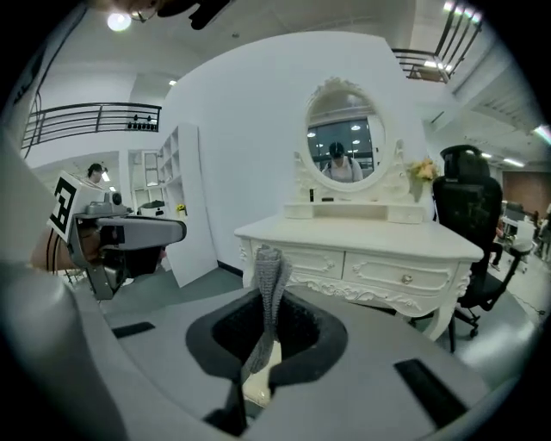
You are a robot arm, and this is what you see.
Seen from the camera, point (201,125) lies further off than point (366,289) by about 34.4 in.
From where the picture was taken, point (337,143) is about 25.8 in away.
In the comparison between point (234,104) and point (268,245), the closer to the camera is point (268,245).
The distance between the camera and point (386,188) comes out to 21.2 in.
The depth of point (250,221) is 44.8 in.
A straight line from point (337,143) to point (268,245) would be 27.7 in long.
